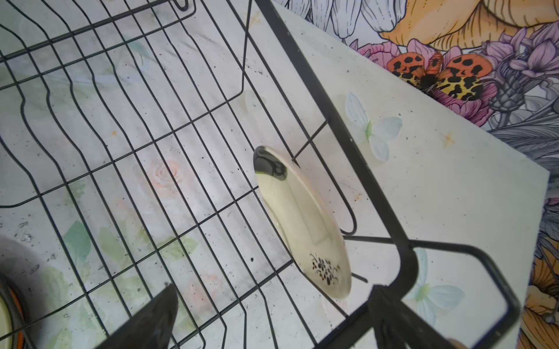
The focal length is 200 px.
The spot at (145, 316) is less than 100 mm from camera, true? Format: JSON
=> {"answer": true}
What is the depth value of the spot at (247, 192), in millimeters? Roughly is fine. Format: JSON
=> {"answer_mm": 266}
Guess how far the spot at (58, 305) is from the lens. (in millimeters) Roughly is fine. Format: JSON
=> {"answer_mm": 228}
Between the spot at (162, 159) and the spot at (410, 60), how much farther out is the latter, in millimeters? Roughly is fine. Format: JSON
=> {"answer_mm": 68}
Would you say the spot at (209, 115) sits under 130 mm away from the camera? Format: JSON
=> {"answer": false}
